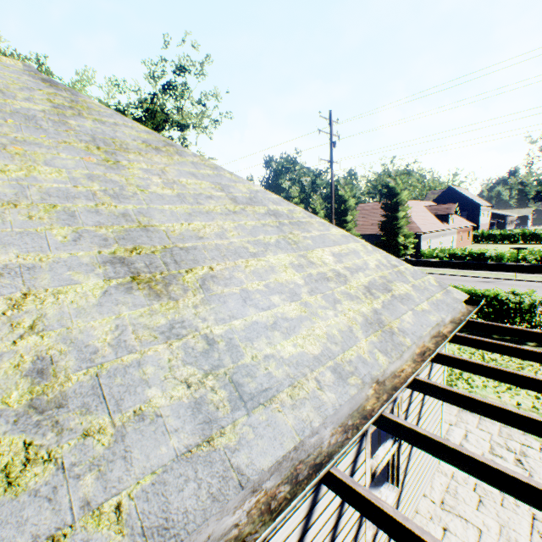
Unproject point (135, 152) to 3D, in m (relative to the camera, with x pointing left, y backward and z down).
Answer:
(1.96, -3.90, -1.70)

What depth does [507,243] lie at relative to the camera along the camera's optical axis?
155ft

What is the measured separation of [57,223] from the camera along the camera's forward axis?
2.38 metres

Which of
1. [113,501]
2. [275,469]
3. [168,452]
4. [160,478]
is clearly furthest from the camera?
[275,469]

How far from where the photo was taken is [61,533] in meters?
1.16

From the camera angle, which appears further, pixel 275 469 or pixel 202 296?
pixel 202 296

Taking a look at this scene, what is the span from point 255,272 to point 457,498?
18.4 feet

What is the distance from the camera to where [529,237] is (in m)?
44.9

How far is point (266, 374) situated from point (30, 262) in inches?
77.0

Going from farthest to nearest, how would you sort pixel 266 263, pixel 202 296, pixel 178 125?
pixel 178 125
pixel 266 263
pixel 202 296

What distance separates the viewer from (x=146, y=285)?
2.28m

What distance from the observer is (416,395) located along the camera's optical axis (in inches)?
166

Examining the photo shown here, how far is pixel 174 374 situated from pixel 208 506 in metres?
0.75

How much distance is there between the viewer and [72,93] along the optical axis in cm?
455

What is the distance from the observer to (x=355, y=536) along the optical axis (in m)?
3.14

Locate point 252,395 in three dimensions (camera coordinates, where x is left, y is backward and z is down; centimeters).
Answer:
(13, -195, 89)

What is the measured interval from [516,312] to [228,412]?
537 inches

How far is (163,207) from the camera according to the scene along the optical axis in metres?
3.20

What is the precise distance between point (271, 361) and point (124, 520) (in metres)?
1.26

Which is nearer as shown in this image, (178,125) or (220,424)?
(220,424)

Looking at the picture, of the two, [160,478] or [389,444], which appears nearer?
[160,478]

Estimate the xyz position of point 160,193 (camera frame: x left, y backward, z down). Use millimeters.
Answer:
(1383, -3391, -970)

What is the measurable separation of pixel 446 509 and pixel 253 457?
5.20 metres
